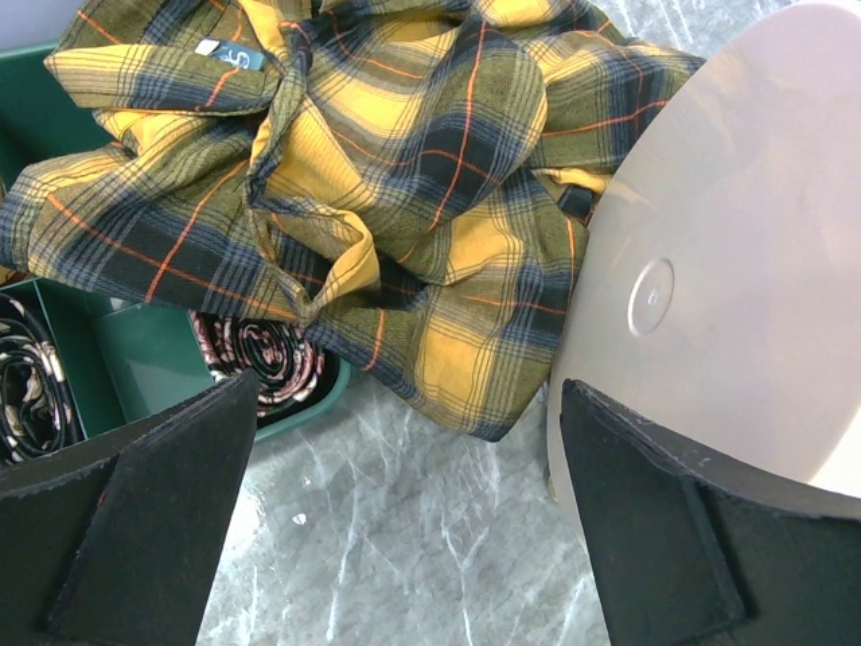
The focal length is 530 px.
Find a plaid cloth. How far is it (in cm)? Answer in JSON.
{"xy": [384, 189], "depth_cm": 24.4}
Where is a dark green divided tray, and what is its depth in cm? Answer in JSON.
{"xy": [132, 360], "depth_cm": 30.9}
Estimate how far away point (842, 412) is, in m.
0.129
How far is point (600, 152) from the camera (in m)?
0.339
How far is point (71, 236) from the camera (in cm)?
21.7
